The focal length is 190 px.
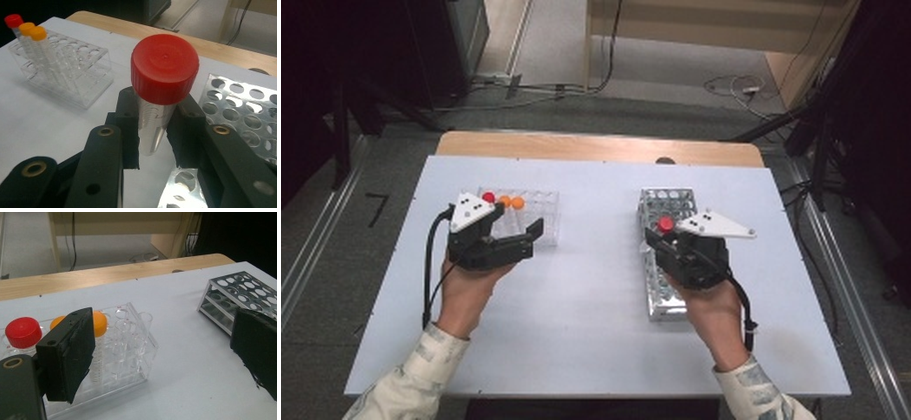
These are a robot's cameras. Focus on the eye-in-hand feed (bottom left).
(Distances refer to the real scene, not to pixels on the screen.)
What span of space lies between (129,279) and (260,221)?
1.03 m

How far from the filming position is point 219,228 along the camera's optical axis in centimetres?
131.0

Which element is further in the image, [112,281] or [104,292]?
[112,281]

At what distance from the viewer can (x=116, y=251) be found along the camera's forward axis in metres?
2.02

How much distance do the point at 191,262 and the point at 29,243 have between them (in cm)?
198.2

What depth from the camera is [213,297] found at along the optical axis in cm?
33.6

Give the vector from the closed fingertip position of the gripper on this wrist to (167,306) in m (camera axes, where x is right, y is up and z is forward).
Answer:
(0.045, 0.020, 0.261)

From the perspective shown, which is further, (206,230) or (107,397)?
(206,230)

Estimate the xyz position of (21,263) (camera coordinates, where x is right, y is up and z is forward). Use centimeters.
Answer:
(-102.5, 45.9, 166.3)

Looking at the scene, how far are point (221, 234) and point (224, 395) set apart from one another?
134.3 cm

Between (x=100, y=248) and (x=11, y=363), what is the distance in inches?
84.33

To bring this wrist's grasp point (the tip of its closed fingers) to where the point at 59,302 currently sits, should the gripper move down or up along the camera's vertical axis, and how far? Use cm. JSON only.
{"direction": "up", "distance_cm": 2.6}

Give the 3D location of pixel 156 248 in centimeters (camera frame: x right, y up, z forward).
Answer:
(21.1, 80.1, 220.9)

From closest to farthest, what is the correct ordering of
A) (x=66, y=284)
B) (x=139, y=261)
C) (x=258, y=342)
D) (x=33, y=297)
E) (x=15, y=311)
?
(x=258, y=342)
(x=15, y=311)
(x=33, y=297)
(x=66, y=284)
(x=139, y=261)

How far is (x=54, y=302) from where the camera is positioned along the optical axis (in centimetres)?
34.0

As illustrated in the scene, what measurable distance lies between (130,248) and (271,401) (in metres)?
2.10

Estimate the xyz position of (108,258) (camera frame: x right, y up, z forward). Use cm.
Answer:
(-29.6, 57.4, 188.2)

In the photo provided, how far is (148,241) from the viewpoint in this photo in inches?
91.52

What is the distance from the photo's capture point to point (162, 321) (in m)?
0.34

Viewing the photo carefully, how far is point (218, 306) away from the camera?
324mm

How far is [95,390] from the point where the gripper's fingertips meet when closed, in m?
0.16

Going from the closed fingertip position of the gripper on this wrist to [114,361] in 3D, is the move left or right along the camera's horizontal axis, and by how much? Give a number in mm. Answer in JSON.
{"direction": "left", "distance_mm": 37}

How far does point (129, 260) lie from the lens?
6.205 feet

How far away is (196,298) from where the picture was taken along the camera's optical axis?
0.41 m

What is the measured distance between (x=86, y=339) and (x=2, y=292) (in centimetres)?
37.9

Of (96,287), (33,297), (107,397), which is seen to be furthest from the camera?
(96,287)
